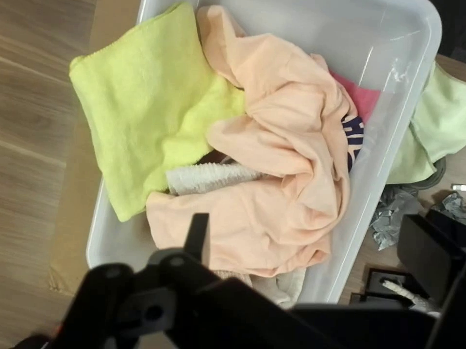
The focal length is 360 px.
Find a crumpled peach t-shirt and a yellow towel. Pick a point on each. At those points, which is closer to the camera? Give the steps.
Crumpled peach t-shirt: at (300, 106), depth ≈ 36.4 cm
Yellow towel: at (144, 111), depth ≈ 32.8 cm
Depths: 32.8 < 36.4
Answer: yellow towel
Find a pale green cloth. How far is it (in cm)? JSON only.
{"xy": [448, 119], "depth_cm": 67.2}
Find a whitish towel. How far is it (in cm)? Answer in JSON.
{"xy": [212, 177], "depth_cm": 36.2}
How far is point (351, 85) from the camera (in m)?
0.407
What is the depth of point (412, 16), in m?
0.322
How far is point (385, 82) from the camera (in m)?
0.373
